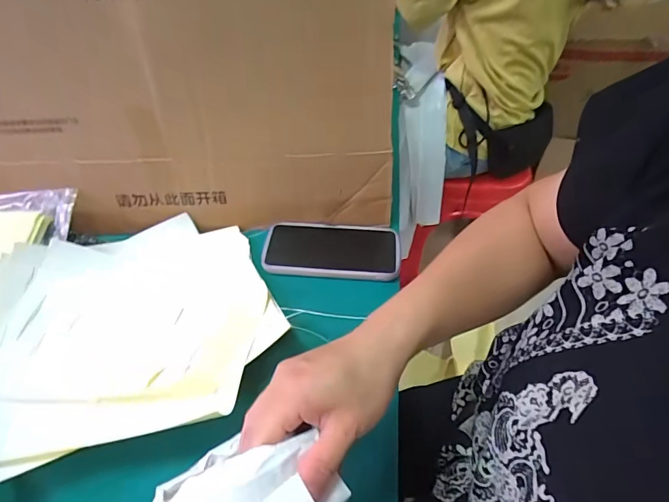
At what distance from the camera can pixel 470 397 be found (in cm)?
45.7

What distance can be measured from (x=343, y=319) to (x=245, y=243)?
0.17 m

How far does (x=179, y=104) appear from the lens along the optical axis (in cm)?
49.8

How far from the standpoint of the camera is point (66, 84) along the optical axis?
0.47m

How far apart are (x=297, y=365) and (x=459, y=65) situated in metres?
0.81

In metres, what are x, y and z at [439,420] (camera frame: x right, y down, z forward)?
(0.127, 0.204, 0.484)

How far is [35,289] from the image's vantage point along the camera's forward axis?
464 millimetres

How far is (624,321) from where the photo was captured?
0.20m

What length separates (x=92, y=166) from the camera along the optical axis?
515 mm

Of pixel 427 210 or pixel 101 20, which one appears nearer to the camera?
pixel 101 20

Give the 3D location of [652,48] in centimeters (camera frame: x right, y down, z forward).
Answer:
(84.1, -53.6, 106.2)

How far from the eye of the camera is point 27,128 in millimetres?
493

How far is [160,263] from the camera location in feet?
1.69

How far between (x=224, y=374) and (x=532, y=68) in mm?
827

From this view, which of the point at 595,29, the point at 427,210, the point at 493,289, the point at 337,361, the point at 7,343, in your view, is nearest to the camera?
the point at 337,361

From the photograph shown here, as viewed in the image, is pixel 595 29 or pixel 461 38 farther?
pixel 595 29

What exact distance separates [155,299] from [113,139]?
0.675 feet

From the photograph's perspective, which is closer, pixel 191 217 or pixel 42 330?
pixel 42 330

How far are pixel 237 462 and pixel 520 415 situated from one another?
16.7cm

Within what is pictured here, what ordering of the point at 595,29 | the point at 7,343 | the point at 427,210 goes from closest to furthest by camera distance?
the point at 7,343
the point at 427,210
the point at 595,29

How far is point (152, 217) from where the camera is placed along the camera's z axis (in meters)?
0.55

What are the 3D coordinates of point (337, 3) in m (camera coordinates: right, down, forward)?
(0.003, -0.236, 0.381)

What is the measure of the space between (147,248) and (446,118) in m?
0.69
